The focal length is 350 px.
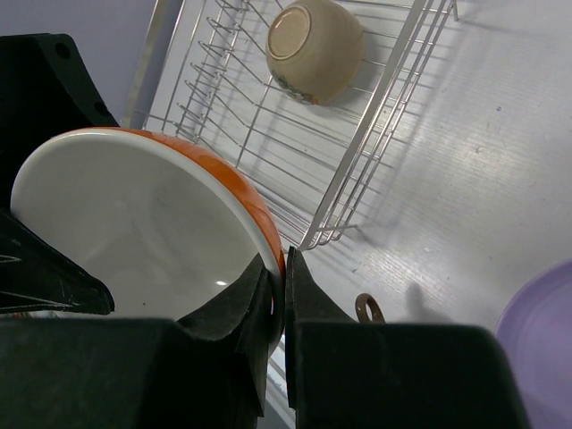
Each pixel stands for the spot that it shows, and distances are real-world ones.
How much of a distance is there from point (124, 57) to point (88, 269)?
644 millimetres

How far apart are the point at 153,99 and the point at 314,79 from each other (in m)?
0.46

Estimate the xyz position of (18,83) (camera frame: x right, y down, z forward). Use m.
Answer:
(-0.135, -0.064, 0.171)

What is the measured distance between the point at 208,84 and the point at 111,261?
47.9 cm

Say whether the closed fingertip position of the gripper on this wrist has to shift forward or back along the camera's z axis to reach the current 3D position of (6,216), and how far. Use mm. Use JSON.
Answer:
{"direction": "back", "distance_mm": 18}

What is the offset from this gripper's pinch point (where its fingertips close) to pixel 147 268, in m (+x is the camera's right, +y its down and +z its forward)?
(-0.068, 0.010, 0.028)

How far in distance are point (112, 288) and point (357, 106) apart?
0.33m

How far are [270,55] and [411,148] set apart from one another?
18.2cm

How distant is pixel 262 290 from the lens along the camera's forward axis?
9.9 cm

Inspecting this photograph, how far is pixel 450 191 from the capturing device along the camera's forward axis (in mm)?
339

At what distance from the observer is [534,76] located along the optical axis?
0.998 ft

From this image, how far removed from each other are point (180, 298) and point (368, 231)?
0.26 meters

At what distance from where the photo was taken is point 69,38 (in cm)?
18.2

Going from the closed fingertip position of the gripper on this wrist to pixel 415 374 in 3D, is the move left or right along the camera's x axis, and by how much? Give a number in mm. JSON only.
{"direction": "right", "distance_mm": 16}

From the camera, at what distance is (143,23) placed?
0.67 meters

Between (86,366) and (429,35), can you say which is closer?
(86,366)

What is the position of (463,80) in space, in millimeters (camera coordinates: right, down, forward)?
(167, -129, 340)

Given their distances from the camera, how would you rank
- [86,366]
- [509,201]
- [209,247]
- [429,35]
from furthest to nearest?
1. [429,35]
2. [509,201]
3. [209,247]
4. [86,366]

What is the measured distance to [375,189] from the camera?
0.39 meters

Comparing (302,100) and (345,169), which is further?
(302,100)

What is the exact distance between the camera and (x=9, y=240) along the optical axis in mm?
130

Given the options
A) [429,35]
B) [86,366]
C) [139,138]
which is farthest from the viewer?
[429,35]

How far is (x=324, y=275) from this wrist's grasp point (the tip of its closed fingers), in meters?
0.28

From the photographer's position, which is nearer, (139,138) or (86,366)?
(86,366)

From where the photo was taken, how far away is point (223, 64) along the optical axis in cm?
57.2

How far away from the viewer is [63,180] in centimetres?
13.7

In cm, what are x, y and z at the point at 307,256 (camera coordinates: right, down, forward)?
(1.9, 5.4, 43.8)
